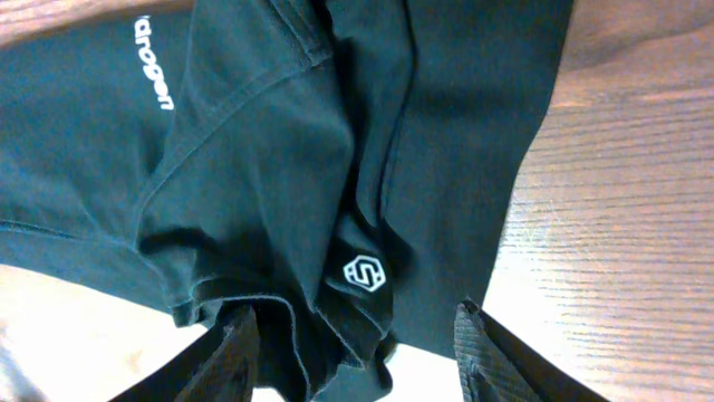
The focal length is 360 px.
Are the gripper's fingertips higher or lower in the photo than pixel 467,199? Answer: Lower.
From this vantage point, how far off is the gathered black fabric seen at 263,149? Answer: 185 mm.
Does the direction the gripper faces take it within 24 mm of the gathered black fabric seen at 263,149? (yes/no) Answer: No.
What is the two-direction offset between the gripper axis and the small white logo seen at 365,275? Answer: Right by 6 mm; down by 40 mm.
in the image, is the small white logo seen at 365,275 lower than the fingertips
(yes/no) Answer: No.
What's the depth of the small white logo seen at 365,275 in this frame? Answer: 183 mm.
